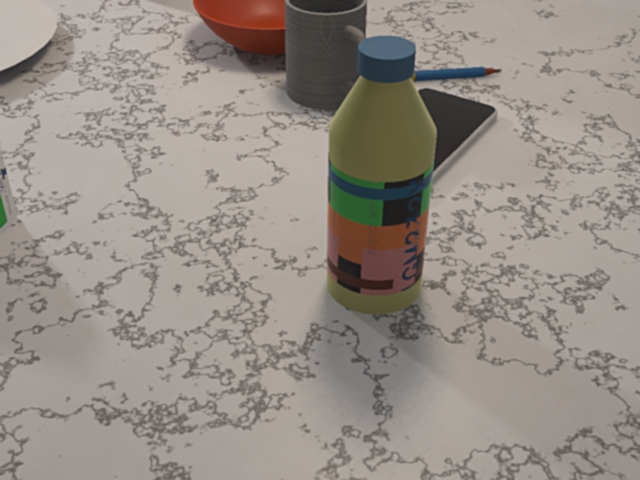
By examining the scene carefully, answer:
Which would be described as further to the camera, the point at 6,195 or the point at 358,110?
the point at 6,195

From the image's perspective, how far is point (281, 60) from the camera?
0.80 m

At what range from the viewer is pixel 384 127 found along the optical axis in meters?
0.45

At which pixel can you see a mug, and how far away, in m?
[323, 50], 0.690 m

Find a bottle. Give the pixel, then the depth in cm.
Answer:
(379, 183), 45.9 cm

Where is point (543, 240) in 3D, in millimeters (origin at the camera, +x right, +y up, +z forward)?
(150, 0, 576)

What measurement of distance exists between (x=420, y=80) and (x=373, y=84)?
0.33 metres

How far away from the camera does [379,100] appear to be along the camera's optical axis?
44.5 cm

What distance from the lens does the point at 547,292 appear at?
532 mm

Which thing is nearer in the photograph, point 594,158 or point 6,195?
point 6,195

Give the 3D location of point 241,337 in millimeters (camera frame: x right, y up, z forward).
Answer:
(-46, -57, 498)

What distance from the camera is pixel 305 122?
70.4 centimetres

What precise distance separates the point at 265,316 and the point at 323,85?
0.26m

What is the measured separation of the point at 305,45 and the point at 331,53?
22 millimetres

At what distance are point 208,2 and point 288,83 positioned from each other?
0.531 feet

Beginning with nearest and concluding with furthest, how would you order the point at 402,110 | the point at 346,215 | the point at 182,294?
the point at 402,110 → the point at 346,215 → the point at 182,294

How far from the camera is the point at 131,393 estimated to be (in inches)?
18.20

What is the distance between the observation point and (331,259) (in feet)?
1.68

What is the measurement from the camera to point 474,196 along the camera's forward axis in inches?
24.32
